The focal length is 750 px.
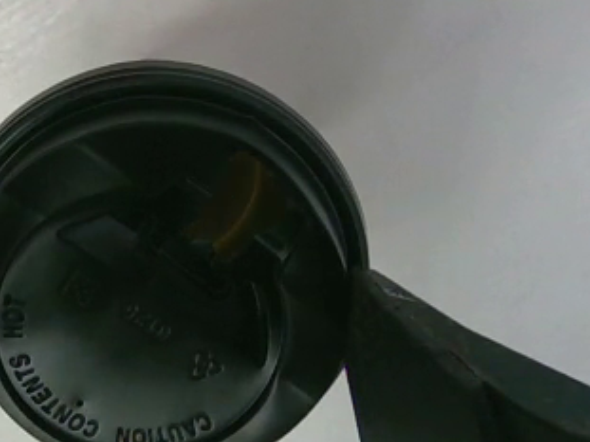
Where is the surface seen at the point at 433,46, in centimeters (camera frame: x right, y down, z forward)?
(4.2, -5.4, 24.0)

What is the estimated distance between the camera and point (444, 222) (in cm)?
26.4

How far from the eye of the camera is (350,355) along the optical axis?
0.477 ft

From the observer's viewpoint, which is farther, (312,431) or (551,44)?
(312,431)

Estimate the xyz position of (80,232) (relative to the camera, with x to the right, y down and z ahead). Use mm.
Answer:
(-40, 2, 135)

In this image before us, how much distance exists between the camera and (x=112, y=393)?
0.487ft

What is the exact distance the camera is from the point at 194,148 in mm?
133

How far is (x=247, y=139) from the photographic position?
0.439 ft

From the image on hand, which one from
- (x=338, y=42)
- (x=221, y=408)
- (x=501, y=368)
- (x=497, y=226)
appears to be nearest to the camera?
(x=501, y=368)

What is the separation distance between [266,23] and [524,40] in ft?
0.27

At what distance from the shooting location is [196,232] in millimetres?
138

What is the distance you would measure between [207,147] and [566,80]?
0.16 m

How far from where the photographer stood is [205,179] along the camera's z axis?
0.14 metres

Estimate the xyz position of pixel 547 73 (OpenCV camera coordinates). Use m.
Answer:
(0.079, -0.047, 0.250)

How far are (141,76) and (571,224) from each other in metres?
0.18

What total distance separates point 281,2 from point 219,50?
0.077 feet

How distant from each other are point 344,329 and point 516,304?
14.9 centimetres

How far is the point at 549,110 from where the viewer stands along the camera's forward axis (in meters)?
0.26

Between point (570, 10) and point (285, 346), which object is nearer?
point (285, 346)

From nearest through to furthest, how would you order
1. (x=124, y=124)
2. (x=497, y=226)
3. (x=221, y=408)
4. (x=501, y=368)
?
1. (x=501, y=368)
2. (x=124, y=124)
3. (x=221, y=408)
4. (x=497, y=226)

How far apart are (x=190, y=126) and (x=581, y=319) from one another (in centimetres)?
20.3

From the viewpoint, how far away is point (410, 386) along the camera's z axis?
113mm
